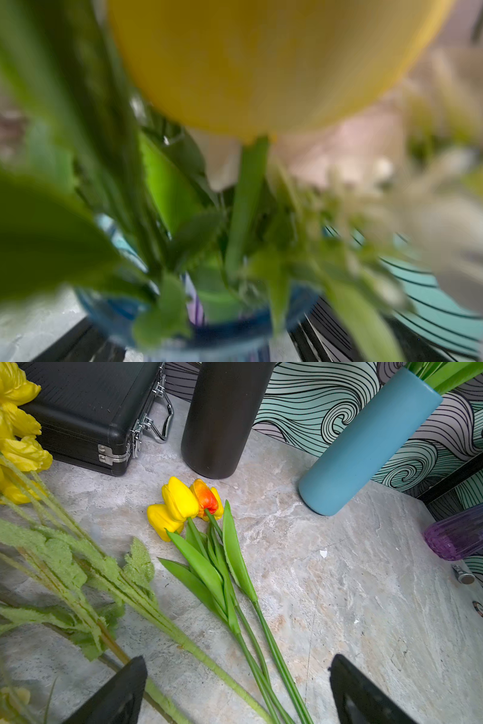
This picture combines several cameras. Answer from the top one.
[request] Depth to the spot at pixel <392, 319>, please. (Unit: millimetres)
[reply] Approx. 78 millimetres
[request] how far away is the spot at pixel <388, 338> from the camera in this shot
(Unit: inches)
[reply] Approx. 2.7 inches
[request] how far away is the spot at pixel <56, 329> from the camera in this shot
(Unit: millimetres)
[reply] Approx. 242 millimetres
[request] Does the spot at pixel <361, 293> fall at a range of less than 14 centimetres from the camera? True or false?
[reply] True
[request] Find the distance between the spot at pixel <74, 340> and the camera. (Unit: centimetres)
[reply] Approx. 6.2 centimetres
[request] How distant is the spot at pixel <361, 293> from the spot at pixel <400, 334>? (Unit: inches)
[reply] Approx. 0.6 inches
